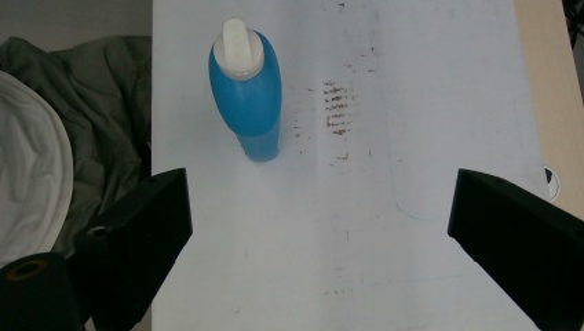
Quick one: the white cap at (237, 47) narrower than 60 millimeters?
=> Yes
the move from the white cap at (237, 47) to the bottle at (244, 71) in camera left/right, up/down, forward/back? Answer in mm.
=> 3 to the right / 13 down / 7 forward
